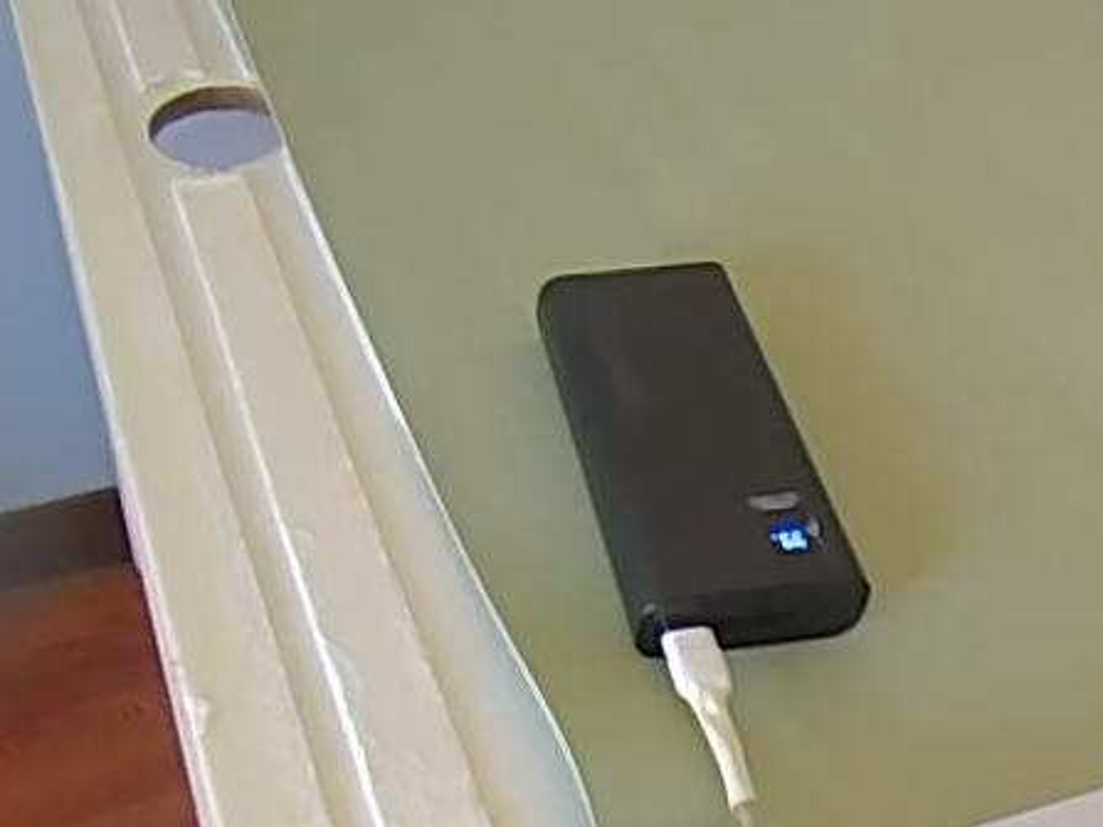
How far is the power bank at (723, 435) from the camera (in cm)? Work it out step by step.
Opposite edges: (646, 266), (760, 646)
Physical size ≈ 12.4 cm
Size in the image = √((760 - 646)² + (646 - 266)²) = 397 px
Focal length ≈ 1460 px
Depth = focal length × physical size / size in the image = 1460 × 12.4 / 397 = 45.6 cm
